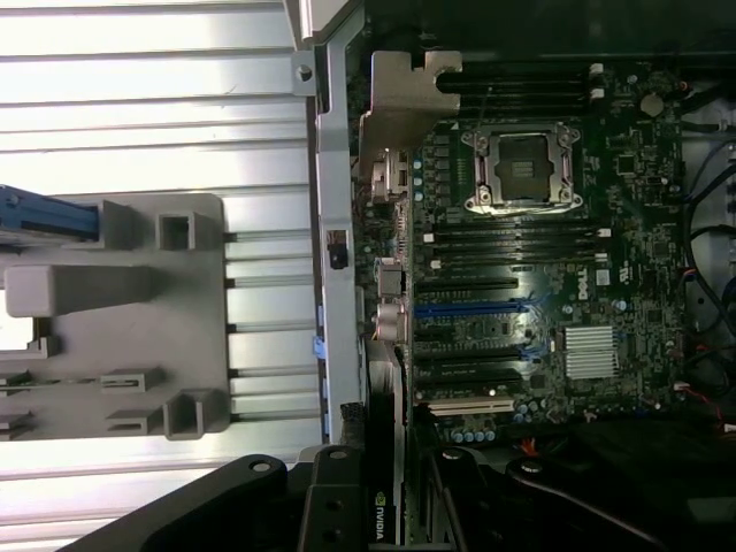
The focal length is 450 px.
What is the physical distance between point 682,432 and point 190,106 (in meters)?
0.48

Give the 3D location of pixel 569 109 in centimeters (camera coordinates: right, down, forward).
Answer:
(17.1, -14.5, 38.0)

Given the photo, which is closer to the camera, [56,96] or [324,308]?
[324,308]

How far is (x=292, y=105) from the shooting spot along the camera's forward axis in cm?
39.2

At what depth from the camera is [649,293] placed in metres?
0.39

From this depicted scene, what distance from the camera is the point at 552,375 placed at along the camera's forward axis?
38.8 centimetres

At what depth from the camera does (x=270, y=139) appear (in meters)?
0.39

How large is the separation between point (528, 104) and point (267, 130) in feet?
0.73

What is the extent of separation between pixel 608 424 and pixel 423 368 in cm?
15.4

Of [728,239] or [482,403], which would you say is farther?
[728,239]

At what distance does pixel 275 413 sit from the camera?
40.1 cm

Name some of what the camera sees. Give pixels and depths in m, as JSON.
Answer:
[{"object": "slatted table", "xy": [150, 69], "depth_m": 0.389}]

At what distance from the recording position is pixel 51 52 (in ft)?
1.27

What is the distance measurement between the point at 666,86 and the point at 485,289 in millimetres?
235

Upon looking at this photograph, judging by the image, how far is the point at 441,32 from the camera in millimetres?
330

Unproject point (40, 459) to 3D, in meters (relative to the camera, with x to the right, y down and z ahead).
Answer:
(-0.288, 0.157, 0.395)

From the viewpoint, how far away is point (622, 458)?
0.30 m

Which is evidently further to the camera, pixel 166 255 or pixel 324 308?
pixel 166 255
